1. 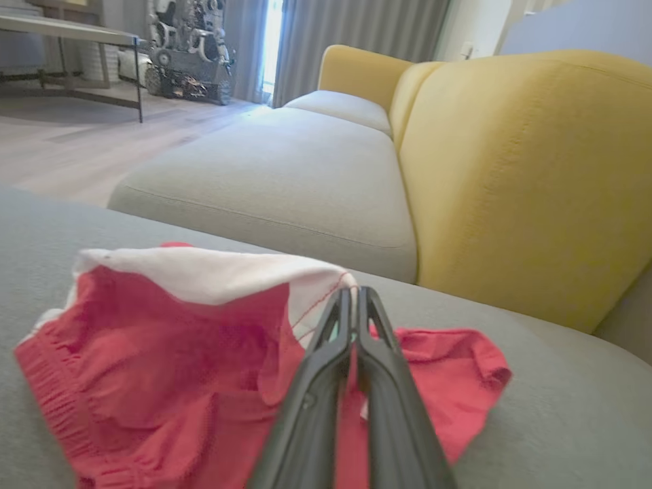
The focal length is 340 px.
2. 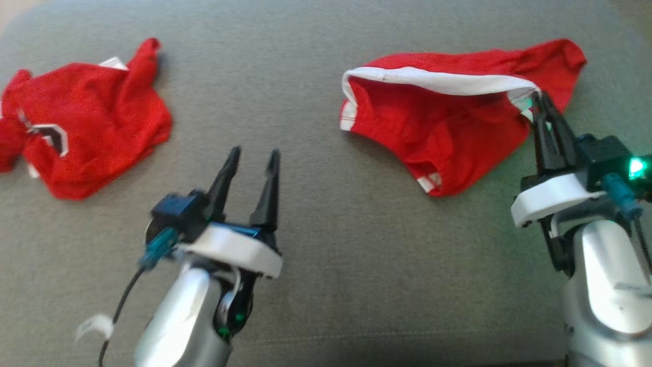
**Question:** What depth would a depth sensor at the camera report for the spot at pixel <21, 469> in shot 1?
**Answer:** It's roughly 16.1 centimeters from the lens.

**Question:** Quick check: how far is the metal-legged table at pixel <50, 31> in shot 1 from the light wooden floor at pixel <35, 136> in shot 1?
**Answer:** 51.1 centimeters or so.

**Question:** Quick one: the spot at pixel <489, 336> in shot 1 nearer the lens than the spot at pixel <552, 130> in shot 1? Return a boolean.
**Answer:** True

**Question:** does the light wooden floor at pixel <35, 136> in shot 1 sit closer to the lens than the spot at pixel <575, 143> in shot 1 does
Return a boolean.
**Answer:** False

